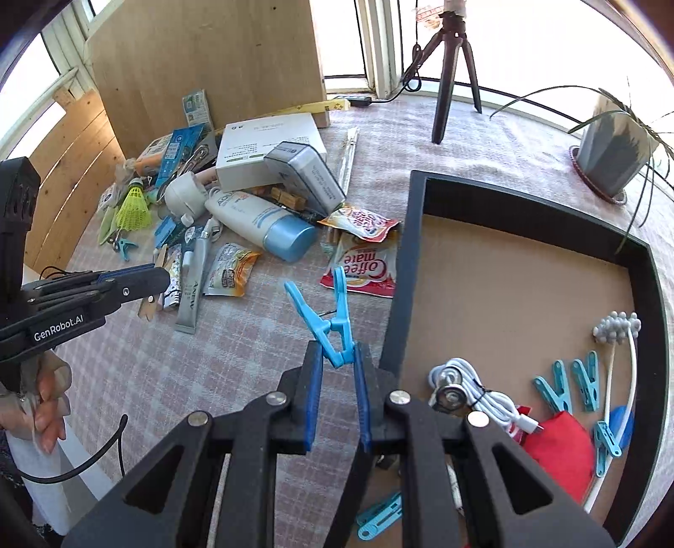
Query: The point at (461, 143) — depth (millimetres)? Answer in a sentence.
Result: Its depth is about 280mm.
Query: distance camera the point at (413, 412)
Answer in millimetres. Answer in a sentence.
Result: I'd estimate 69mm.
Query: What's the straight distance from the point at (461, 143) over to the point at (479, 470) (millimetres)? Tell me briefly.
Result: roughly 353mm
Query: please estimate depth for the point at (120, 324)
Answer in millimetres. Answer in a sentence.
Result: It's 239mm away.
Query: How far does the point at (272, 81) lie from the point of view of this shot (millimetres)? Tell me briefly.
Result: Estimated at 278mm.
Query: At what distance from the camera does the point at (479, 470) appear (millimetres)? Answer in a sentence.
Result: The point at (479, 470) sits about 44mm away.
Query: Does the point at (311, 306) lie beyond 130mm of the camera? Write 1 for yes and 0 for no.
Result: 1
